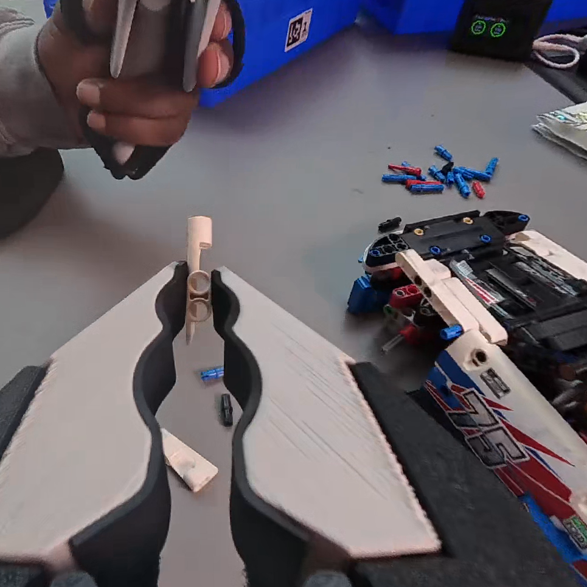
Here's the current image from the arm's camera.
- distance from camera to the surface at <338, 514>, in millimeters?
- 69 mm
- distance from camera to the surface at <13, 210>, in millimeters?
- 306 mm
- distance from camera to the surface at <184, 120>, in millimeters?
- 269 mm
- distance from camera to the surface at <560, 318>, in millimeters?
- 240 mm
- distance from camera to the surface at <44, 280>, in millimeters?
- 281 mm
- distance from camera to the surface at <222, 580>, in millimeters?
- 188 mm
